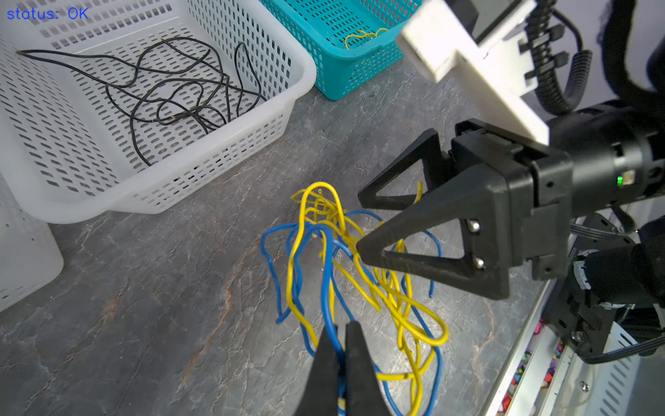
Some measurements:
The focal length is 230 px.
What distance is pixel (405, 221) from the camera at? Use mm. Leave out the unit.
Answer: 130
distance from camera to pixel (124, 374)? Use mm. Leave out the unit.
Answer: 221
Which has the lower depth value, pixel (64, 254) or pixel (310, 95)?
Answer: pixel (64, 254)
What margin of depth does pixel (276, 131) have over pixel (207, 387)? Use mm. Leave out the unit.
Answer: 74
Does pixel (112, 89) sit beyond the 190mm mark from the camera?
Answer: Yep
